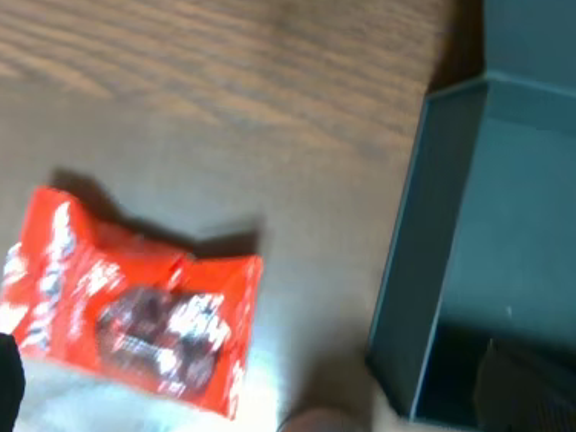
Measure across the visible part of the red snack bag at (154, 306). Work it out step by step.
Actual size ≈ 15.6 cm
Edges: (7, 262), (249, 335)
Apparent size = √((249 - 7)² + (335 - 262)²) = 253 px
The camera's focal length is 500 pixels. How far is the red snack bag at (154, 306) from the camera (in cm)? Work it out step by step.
Depth = focal length × actual size / apparent size = 500 × 15.6 / 253 = 30.8 cm
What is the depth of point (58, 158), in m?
0.325
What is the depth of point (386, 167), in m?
0.327
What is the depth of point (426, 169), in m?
0.302
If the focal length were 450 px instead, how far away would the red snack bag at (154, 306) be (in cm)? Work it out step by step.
Depth = focal length × actual size / apparent size = 450 × 15.6 / 253 = 27.7 cm
